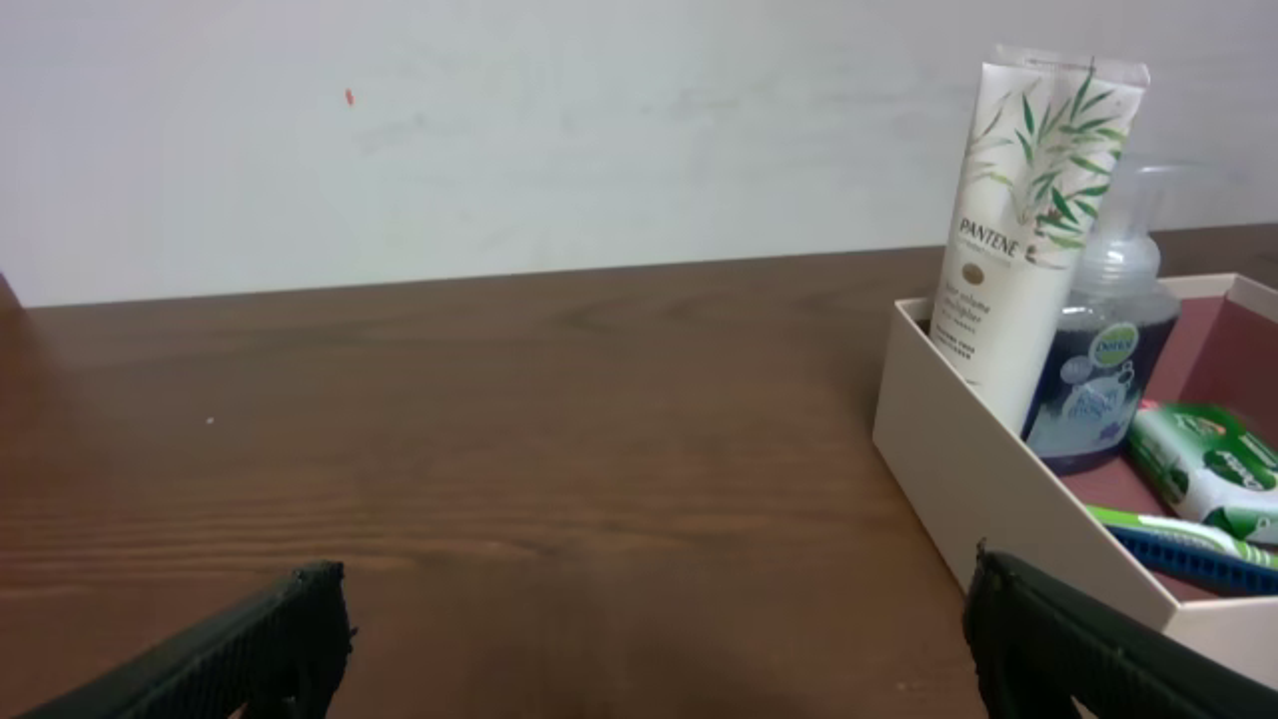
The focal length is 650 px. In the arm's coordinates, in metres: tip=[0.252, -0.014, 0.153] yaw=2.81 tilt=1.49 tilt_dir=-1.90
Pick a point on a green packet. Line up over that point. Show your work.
Green packet: at (1209, 466)
Spot straight below the gripper: below the image
Error right in the image: about 0.264 m
Error up in the image: about 0.169 m
Image right, in the arm's axes = (cos(yaw), sin(yaw)) = (cos(2.81), sin(2.81)) = (-0.946, 0.326)
Image up, in the arm's axes = (-sin(yaw), cos(yaw)) = (-0.326, -0.946)
Move = error right * image right + error up * image up = 0.264 * (-0.946, 0.326) + 0.169 * (-0.326, -0.946) = (-0.305, -0.074) m
Target = tip + move = (0.252, -0.014) + (-0.305, -0.074) = (-0.053, -0.088) m
Distance to move = sqrt((-0.305)^2 + (-0.074)^2) = 0.314 m
Already lined up (within 0.02 m)? 0.314 >= 0.02, so no
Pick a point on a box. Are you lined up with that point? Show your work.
Box: at (987, 496)
Spot straight below the gripper: below the image
Error right in the image: about 0.136 m
Error up in the image: about 0.129 m
Image right, in the arm's axes = (cos(yaw), sin(yaw)) = (cos(2.81), sin(2.81)) = (-0.946, 0.326)
Image up, in the arm's axes = (-sin(yaw), cos(yaw)) = (-0.326, -0.946)
Move = error right * image right + error up * image up = 0.136 * (-0.946, 0.326) + 0.129 * (-0.326, -0.946) = (-0.171, -0.078) m
Target = tip + move = (0.252, -0.014) + (-0.171, -0.078) = (0.081, -0.092) m
Distance to move = sqrt((-0.171)^2 + (-0.078)^2) = 0.188 m
Lined up (within 0.02 m)? 0.188 >= 0.02, so no
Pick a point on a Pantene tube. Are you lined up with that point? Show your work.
Pantene tube: at (1059, 100)
Spot straight below the gripper: below the image
Error right in the image: about 0.154 m
Error up in the image: about 0.186 m
Image right, in the arm's axes = (cos(yaw), sin(yaw)) = (cos(2.81), sin(2.81)) = (-0.946, 0.326)
Image up, in the arm's axes = (-sin(yaw), cos(yaw)) = (-0.326, -0.946)
Move = error right * image right + error up * image up = 0.154 * (-0.946, 0.326) + 0.186 * (-0.326, -0.946) = (-0.206, -0.126) m
Target = tip + move = (0.252, -0.014) + (-0.206, -0.126) = (0.046, -0.140) m
Distance to move = sqrt((-0.206)^2 + (-0.126)^2) = 0.241 m
Lined up (within 0.02 m)? 0.241 >= 0.02, so no
